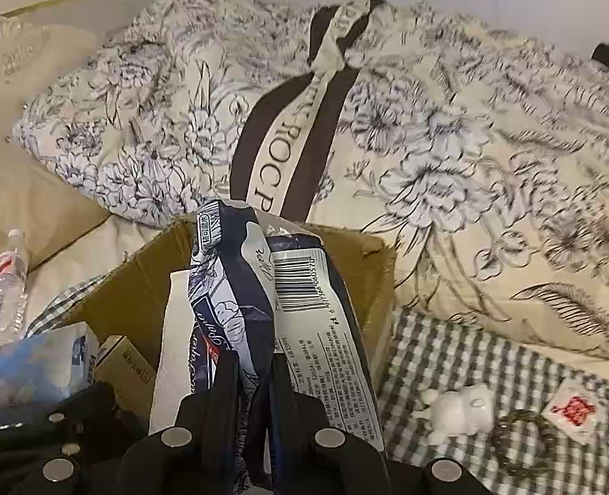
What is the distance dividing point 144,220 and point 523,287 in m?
0.579

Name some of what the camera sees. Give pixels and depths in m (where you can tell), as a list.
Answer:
- blue pack (41, 365): 0.155 m
- red-printed sachet (572, 409)
- bead bracelet (527, 443)
- white figurine (455, 409): 0.300 m
- navy floral tissue pack (244, 306): 0.120 m

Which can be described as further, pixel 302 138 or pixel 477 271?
pixel 302 138

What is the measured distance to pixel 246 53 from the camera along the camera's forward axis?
0.639 m

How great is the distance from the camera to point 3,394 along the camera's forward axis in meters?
0.144

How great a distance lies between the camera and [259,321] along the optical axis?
118 mm

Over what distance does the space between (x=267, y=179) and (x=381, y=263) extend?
22.4cm

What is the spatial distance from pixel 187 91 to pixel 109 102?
8.43 inches

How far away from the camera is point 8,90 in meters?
0.873

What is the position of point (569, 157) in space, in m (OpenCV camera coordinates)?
(0.334, -0.113, 0.384)

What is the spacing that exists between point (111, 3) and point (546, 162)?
1.558 m

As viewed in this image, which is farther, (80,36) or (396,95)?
(80,36)

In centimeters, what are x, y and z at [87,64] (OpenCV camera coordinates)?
(-50.7, -45.7, 74.1)

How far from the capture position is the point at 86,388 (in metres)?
0.150

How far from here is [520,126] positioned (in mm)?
429

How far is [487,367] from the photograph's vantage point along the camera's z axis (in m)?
0.364

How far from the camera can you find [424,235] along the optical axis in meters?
0.406
